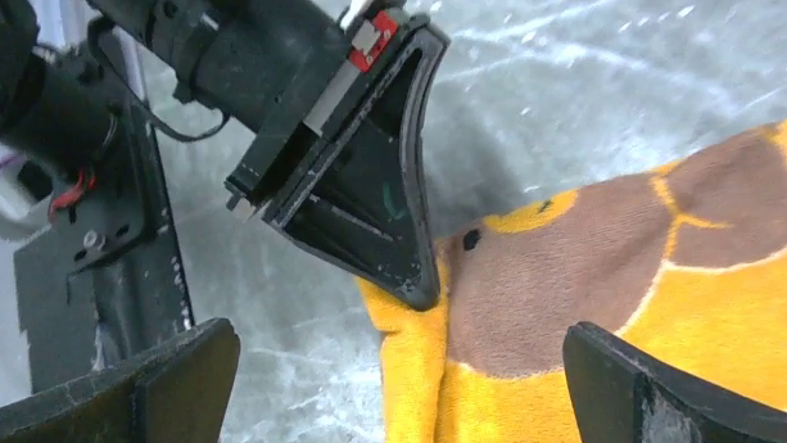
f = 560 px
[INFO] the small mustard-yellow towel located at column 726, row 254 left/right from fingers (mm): right 131
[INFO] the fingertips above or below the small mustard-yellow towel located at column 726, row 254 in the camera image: below
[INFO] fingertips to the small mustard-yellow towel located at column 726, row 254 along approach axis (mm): 69
